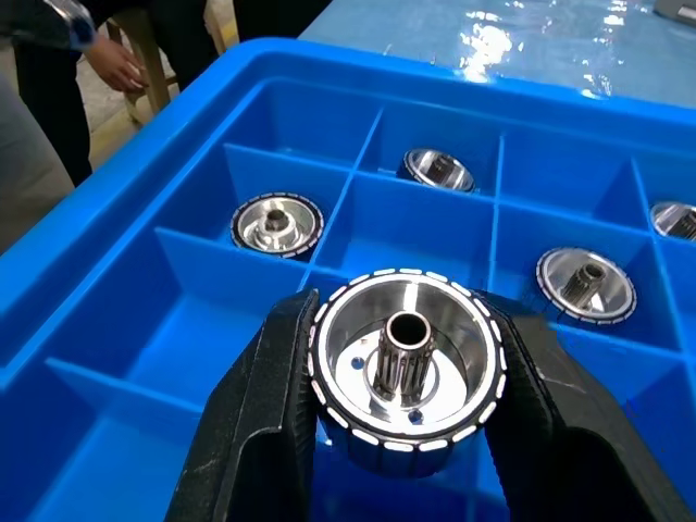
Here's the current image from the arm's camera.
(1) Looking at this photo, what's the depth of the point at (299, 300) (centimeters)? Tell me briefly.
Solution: 9.1 cm or so.
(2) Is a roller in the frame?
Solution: yep
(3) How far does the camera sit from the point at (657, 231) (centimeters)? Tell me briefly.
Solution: The depth is 15.9 cm.
